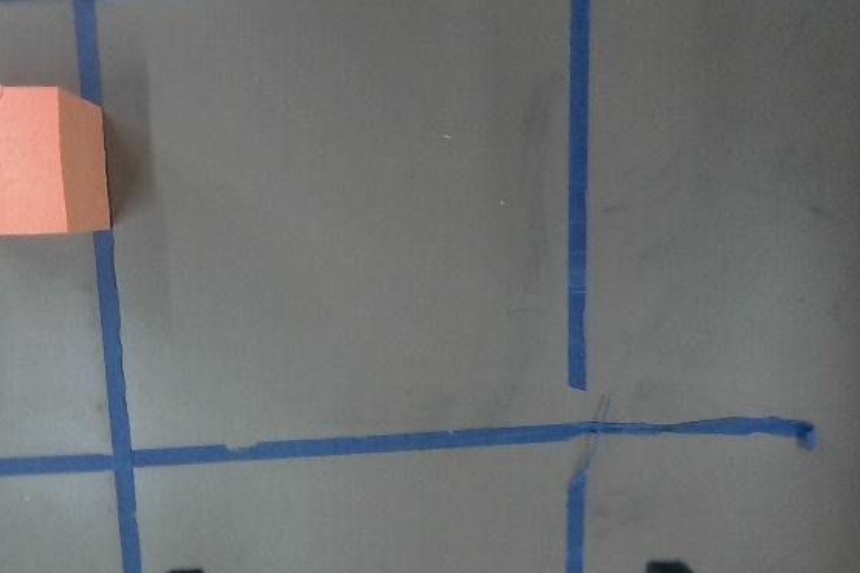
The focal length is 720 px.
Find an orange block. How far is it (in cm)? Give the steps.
Pixel: (11, 157)
Edge pixels: (6, 87), (11, 234)
Span in pixels = sqrt((11 - 6)^2 + (234 - 87)^2) = 147 px
Actual span ≈ 5.9 cm
Distance from the camera = focal length * actual span / span in pixels = 720 * 5.9 / 147 = 28.9 cm
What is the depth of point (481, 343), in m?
0.384
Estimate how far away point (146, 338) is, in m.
0.372
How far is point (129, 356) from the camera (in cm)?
37.3
